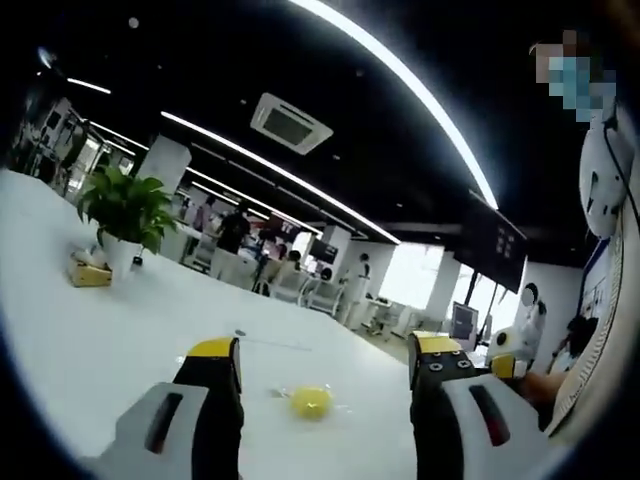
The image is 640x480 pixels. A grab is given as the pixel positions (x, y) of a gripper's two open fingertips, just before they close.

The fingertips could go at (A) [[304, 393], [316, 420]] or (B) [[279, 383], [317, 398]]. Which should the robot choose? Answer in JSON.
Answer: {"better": "A", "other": "finger_hits_object"}

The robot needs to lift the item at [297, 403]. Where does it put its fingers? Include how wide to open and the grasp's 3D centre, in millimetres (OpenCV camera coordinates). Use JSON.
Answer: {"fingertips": [[288, 396], [329, 414]], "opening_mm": 90, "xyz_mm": [-30, 328, 323]}

